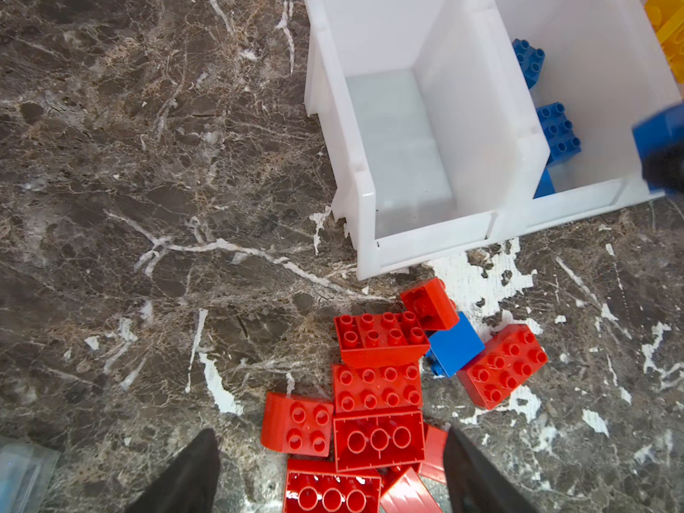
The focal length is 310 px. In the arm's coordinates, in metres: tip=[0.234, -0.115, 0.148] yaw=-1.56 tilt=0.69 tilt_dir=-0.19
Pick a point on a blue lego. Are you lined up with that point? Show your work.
Blue lego: at (457, 344)
Going straight down, the gripper lands at: (299, 382)
Offset right in the picture ≈ 0.118 m
Offset up in the picture ≈ 0.026 m
Picture right, in the arm's axes = (cos(yaw), sin(yaw)) = (cos(-1.56), sin(-1.56)) = (0.011, -1.000)
Picture up, in the arm's axes = (-sin(yaw), cos(yaw)) = (1.000, 0.011)
Move = offset right × picture right + offset up × picture up = 0.118 × (0.011, -1.000) + 0.026 × (1.000, 0.011) = (0.027, -0.118) m
New position = tip + move = (0.234, -0.115) + (0.027, -0.118) = (0.261, -0.233) m
Distance to move = √(0.027² + (-0.118)²) = 0.121 m
Lined up (within 0.02 m)? 0.121 ≥ 0.02, so no
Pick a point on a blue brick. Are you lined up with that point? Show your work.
Blue brick: at (564, 143)
Going straight down, the gripper lands at: (299, 382)
Offset right in the picture ≈ 0.229 m
Offset up in the picture ≈ 0.189 m
Picture right, in the arm's axes = (cos(yaw), sin(yaw)) = (cos(-1.56), sin(-1.56)) = (0.011, -1.000)
Picture up, in the arm's axes = (-sin(yaw), cos(yaw)) = (1.000, 0.011)
Move = offset right × picture right + offset up × picture up = 0.229 × (0.011, -1.000) + 0.189 × (1.000, 0.011) = (0.192, -0.227) m
New position = tip + move = (0.234, -0.115) + (0.192, -0.227) = (0.426, -0.342) m
Distance to move = √(0.192² + (-0.227)²) = 0.297 m
Lined up (within 0.02 m)? 0.297 ≥ 0.02, so no
